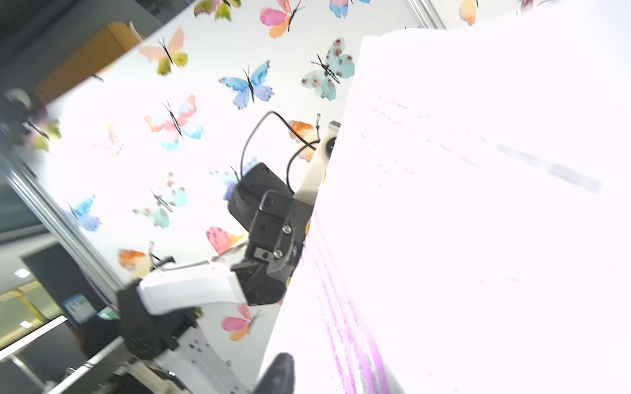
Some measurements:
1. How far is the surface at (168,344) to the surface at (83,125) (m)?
0.624m.
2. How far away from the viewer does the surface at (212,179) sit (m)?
0.819m.
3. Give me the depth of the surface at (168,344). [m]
0.467m.
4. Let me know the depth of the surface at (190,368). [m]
0.488m.
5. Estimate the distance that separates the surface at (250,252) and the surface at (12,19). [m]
2.859m.
